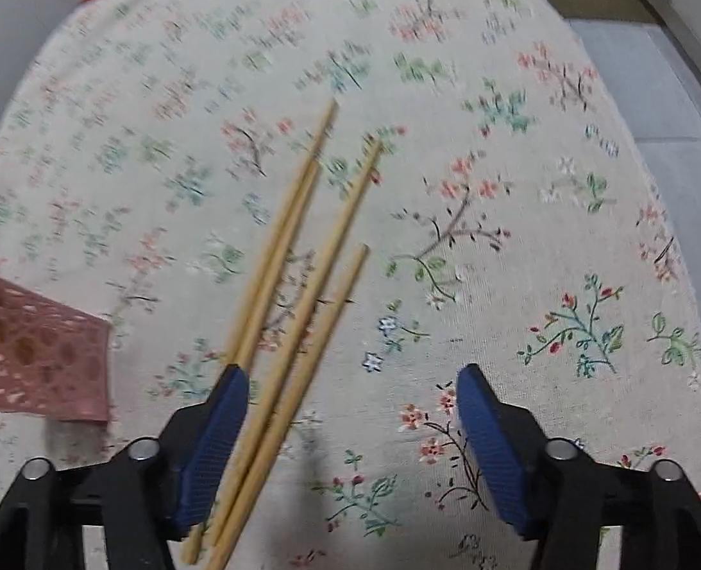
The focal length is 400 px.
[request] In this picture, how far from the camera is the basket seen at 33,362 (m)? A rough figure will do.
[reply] 0.16
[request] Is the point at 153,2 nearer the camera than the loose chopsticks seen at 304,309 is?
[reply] Nope.
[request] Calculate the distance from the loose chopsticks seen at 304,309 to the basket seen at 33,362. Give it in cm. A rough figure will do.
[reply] 16
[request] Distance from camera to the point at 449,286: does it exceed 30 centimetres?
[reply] Nope.
